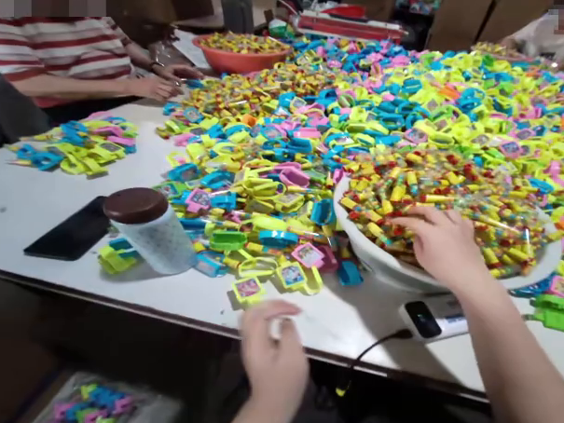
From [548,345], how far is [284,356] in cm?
56.9

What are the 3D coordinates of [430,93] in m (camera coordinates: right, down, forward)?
(0.355, -0.375, 0.629)

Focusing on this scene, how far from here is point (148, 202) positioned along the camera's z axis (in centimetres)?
36.8

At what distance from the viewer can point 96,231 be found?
552 mm

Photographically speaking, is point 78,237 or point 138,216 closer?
point 138,216

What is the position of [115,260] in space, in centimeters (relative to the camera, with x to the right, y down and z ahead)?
(-23.6, 9.6, 48.8)

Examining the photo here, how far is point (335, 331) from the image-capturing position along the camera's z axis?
406 mm

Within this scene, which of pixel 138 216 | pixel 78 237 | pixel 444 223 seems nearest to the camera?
pixel 444 223

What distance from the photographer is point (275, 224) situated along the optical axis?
1.551ft

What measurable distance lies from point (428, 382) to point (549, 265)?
0.265 meters

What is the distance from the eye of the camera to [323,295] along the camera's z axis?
1.472 ft

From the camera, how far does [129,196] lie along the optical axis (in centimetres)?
36.2

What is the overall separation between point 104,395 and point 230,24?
175.8cm

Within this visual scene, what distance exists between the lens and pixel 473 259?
10.77 inches

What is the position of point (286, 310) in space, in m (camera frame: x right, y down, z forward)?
(0.008, 0.128, 0.285)

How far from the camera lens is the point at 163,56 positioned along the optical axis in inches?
61.67

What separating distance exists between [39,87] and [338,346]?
3.720 ft

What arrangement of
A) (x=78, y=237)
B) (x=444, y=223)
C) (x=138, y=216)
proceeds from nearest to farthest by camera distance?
(x=444, y=223)
(x=138, y=216)
(x=78, y=237)

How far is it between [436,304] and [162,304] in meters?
0.413

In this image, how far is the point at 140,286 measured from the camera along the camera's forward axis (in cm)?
48.9

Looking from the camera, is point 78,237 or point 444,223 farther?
point 78,237

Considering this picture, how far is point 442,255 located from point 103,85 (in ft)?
3.699
